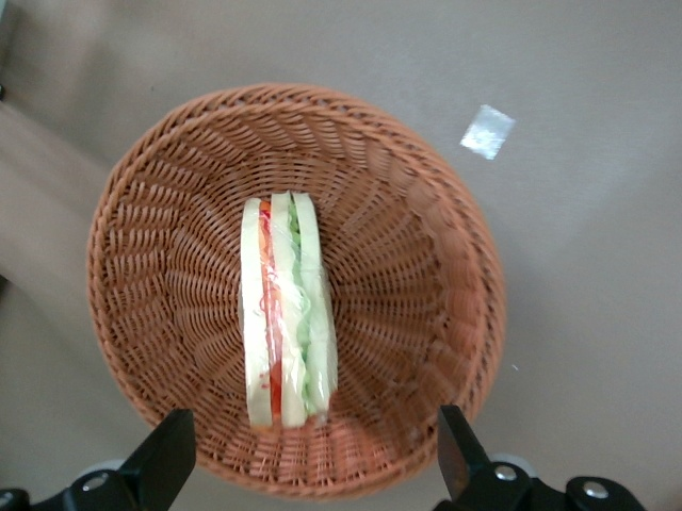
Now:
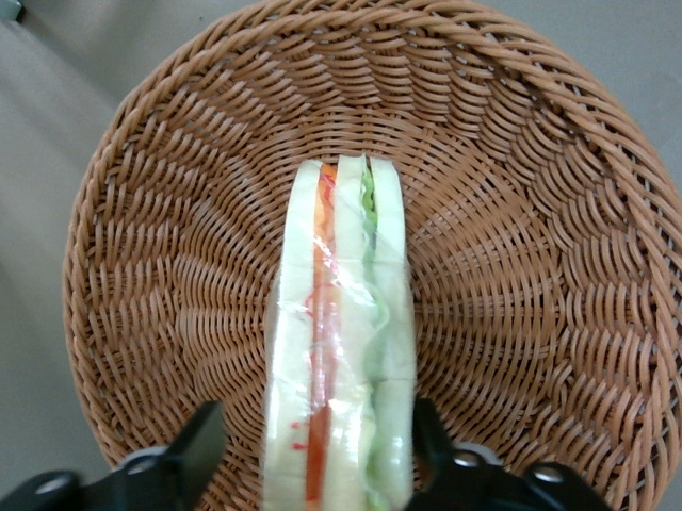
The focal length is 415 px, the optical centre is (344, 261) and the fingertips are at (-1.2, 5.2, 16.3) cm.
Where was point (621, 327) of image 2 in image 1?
[464, 287]
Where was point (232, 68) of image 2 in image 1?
[186, 141]
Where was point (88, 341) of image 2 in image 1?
[115, 342]
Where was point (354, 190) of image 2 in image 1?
[283, 219]
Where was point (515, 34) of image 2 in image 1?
[370, 114]
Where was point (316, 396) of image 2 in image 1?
[271, 357]
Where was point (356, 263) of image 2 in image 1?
[288, 273]
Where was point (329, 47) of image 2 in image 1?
[252, 122]
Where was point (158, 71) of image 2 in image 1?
[133, 150]
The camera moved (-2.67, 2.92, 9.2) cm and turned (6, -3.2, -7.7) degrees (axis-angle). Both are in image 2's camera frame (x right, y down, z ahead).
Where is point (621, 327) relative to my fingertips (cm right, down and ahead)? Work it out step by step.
In image 1: (464, 287)
Lens distortion: small
With the camera's turn undone = (464, 287) rotated by (-6, 3.2, 7.7) degrees = (484, 350)
Parallax in x = 484 - 621 = -137 px
Pixels from centre = 484 - 344 = 140 px
Depth = (focal length × move right - pixels from centre × move ahead) / parallax = (415 × (-2.67) - 140 × 9.2) / (-137) = (-1108.05 - 1288) / (-137) = -2396.05 / (-137) = 17.5 cm
Right of the camera = (x - centre x) × depth / focal length = (621 - 344) × 17.5 / 415 = 11.7 cm
Down from the camera = (y - centre y) × depth / focal length = (327 - 261) × 17.5 / 415 = 2.8 cm
From the fingertips = (right, down, depth) - fingertips = (11.7, 2.8, 17.5) - (-1.2, 5.2, 16.3) = (12.9, -2.4, 1.2) cm
Between the fingers? no
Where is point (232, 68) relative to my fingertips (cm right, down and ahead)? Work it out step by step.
In image 1: (186, 141)
Lens distortion: small
With the camera's turn undone = (186, 141) rotated by (-6, 3.2, 7.7) degrees = (229, 171)
Parallax in y = 171 - 68 = 103 px
Pixels from centre = 171 - 261 = -90 px
Depth = (focal length × move down - pixels from centre × move ahead) / parallax = (415 × 2.92 - (-90) × 9.2) / 103 = (1211.8 - (-828)) / 103 = 2039.8 / 103 = 19.8 cm
Right of the camera = (x - centre x) × depth / focal length = (232 - 344) × 19.8 / 415 = -5.3 cm
Down from the camera = (y - centre y) × depth / focal length = (68 - 261) × 19.8 / 415 = -9.2 cm
From the fingertips = (right, down, depth) - fingertips = (-5.3, -9.2, 19.8) - (-1.2, 5.2, 16.3) = (-4.1, -14.4, 3.5) cm
Between the fingers? no
